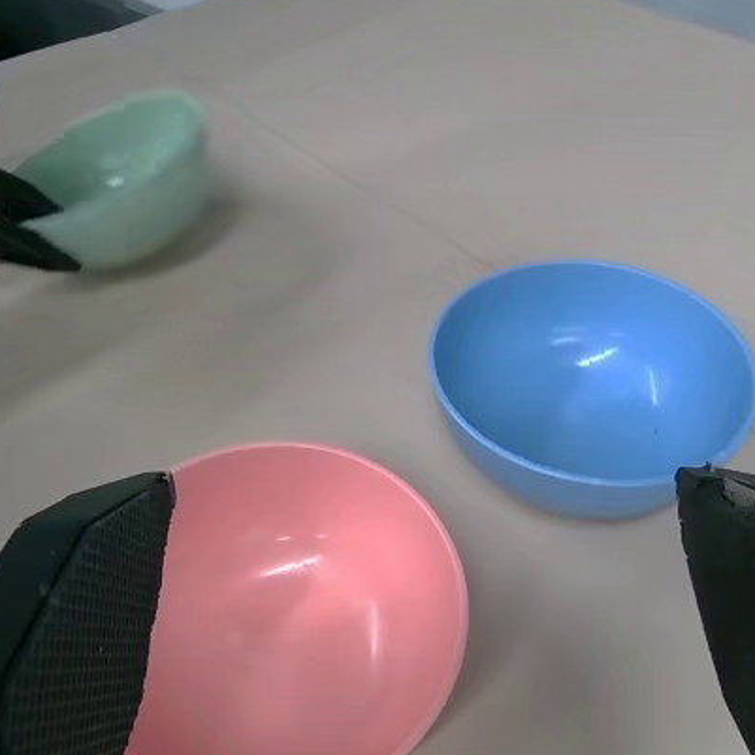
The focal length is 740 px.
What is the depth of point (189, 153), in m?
0.41
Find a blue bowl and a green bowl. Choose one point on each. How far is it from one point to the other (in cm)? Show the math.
Blue bowl: at (588, 379), depth ≈ 35.7 cm
Green bowl: at (149, 200), depth ≈ 40.5 cm
Difference in the image plane ≈ 24.6 cm
Depth difference = 40.5 − 35.7 = 4.8 cm
Total distance = √(difference in the image plane² + depth difference²) = √(24.6² + 4.8²) = 25.1 cm
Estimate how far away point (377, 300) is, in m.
0.42
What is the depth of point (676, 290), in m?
0.34
